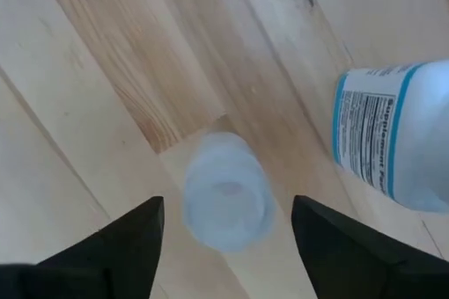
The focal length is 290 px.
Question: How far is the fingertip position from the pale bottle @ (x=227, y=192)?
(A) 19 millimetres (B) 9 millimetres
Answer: (B) 9 millimetres

